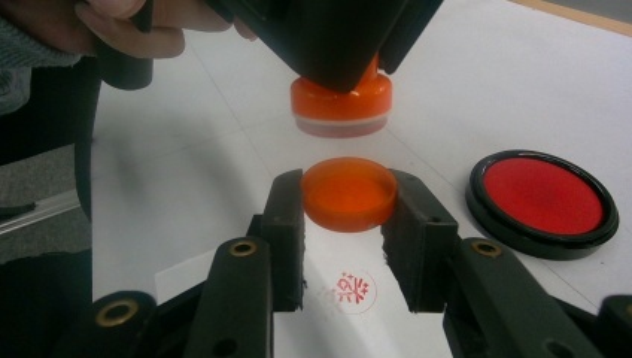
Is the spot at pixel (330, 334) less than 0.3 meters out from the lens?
yes
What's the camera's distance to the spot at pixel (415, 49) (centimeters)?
Around 32.5 centimeters.
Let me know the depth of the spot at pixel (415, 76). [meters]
The camera is 0.287 meters from the spot at pixel (415, 76).
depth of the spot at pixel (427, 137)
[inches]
Roughly 8.9 inches.
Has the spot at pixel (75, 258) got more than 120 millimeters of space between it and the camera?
yes
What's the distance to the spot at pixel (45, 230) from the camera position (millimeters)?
It's 1057 millimeters away.
